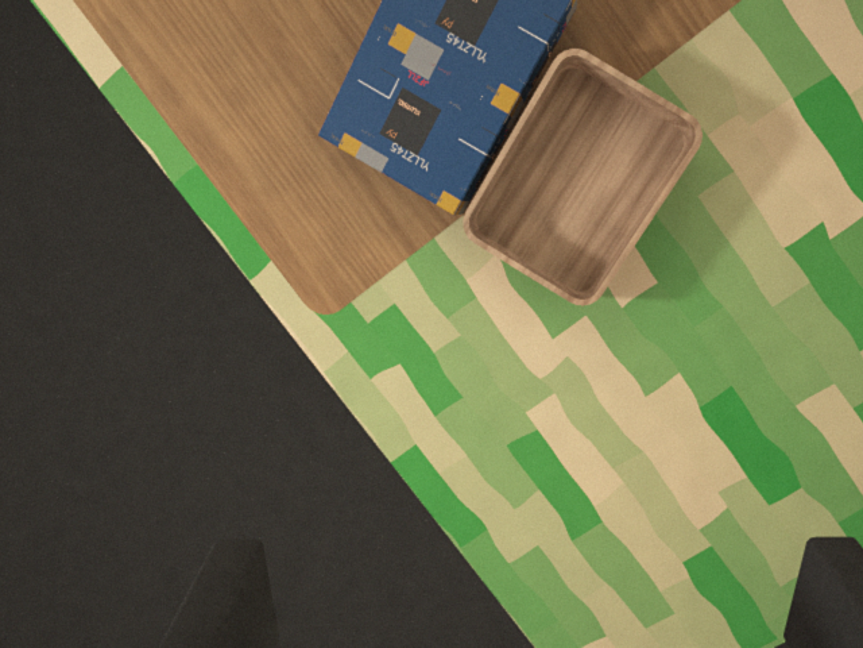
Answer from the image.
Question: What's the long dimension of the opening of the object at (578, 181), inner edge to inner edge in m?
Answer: Approximately 0.095 m

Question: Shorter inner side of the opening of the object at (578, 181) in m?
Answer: Approximately 0.071 m

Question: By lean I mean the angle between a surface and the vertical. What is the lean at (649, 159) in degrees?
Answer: Approximately 90°

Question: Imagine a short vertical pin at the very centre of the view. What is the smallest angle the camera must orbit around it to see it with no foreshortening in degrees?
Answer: Approximately 74°

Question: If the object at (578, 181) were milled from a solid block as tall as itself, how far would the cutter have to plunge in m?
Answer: Approximately 0.029 m

